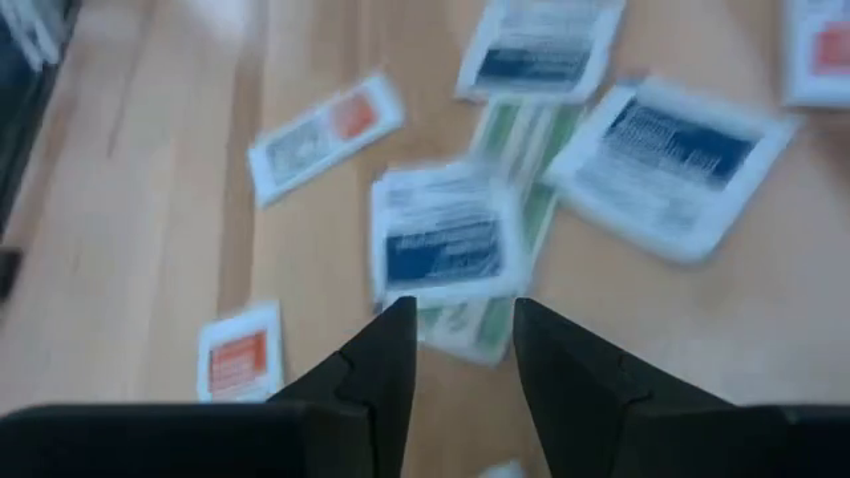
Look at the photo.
By how much should the gripper move forward to bring its tips level with the plain white packet at (659, 167)? Measure in mm. Tell me briefly. -> Approximately 31 mm.
You're trying to reach the plain white packet at (659, 167). Move left or right? Answer in a sentence. -> That's right.
gripper pushed 40 mm where it points... still short of the green-striped white paper packet at (523, 133)? -> Yes
Should the hand be moved left or right to match up with the green-striped white paper packet at (523, 133)? Tell me briefly. -> Easy: right.
